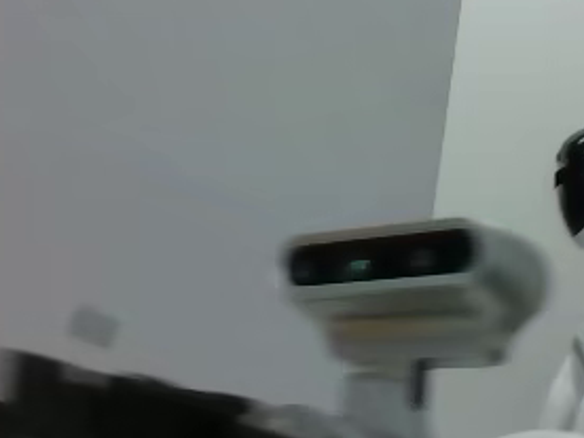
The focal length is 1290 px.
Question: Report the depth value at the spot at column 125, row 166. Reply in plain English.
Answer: Looking through the camera, the spot at column 125, row 166 is about 829 millimeters away.

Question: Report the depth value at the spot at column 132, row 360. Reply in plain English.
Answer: Looking through the camera, the spot at column 132, row 360 is about 819 millimeters away.

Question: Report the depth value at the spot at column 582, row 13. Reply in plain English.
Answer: Looking through the camera, the spot at column 582, row 13 is about 2955 millimeters away.

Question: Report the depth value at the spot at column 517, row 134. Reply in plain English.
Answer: Looking through the camera, the spot at column 517, row 134 is about 2923 millimeters away.

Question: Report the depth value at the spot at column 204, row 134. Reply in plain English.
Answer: Looking through the camera, the spot at column 204, row 134 is about 827 millimeters away.

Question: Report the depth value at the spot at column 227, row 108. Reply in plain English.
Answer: Looking through the camera, the spot at column 227, row 108 is about 827 millimeters away.

